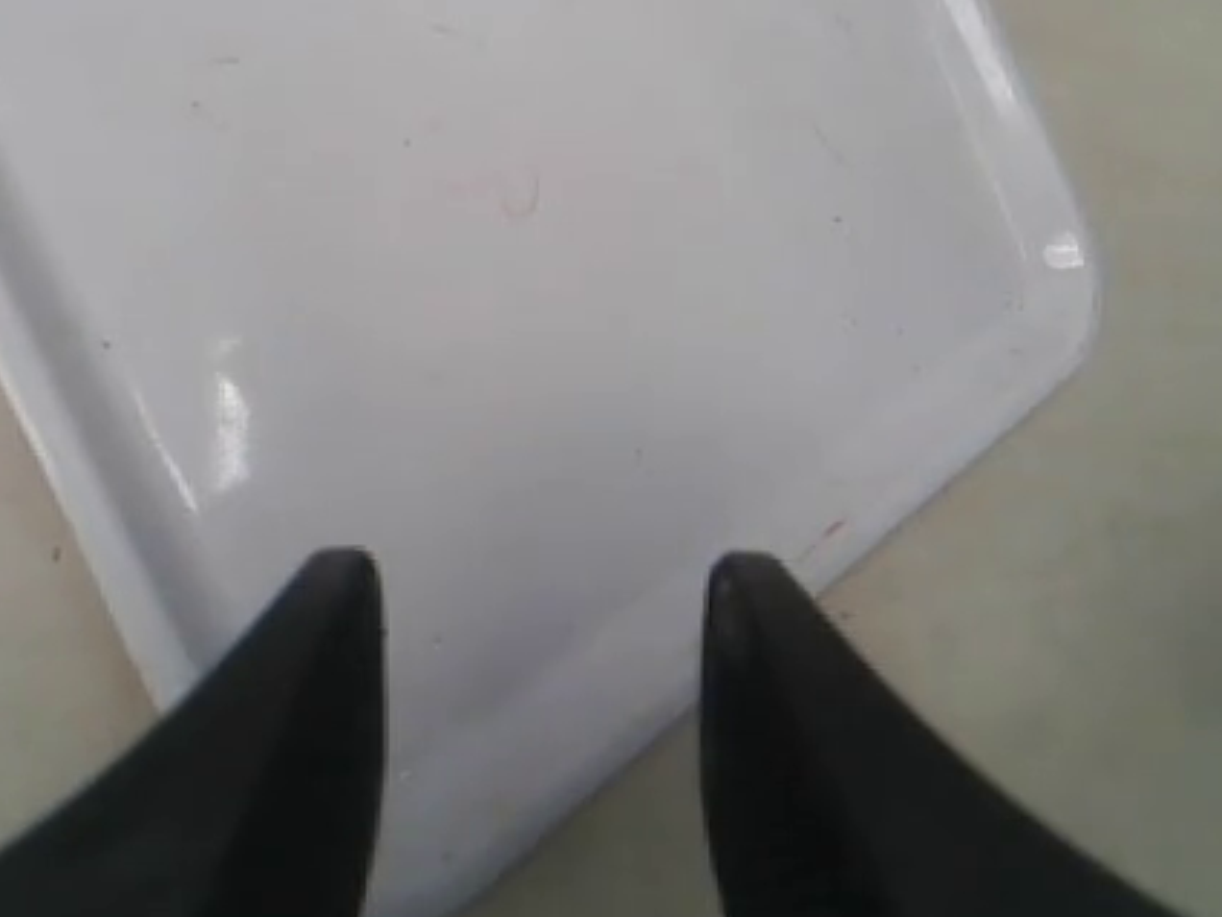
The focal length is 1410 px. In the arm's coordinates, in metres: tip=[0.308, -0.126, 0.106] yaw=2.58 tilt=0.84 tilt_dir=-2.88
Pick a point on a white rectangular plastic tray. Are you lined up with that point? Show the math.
White rectangular plastic tray: at (453, 113)
Where the gripper would land if lowered vertically: (80, 623)
Gap right in the image ≈ 0.063 m
Gap up in the image ≈ 0.090 m
Image right, in the arm's axes = (cos(yaw), sin(yaw)) = (cos(2.58), sin(2.58)) = (-0.846, 0.533)
Image up, in the arm's axes = (-sin(yaw), cos(yaw)) = (-0.533, -0.846)
Move = gap right × image right + gap up × image up = 0.063 × (-0.846, 0.533) + 0.090 × (-0.533, -0.846) = (-0.101, -0.043) m
New position = tip + move = (0.308, -0.126) + (-0.101, -0.043) = (0.207, -0.169) m
Distance to move = √((-0.101)² + (-0.043)²) = 0.110 m
Lined up (within 0.02 m)? 0.110 ≥ 0.02, so no
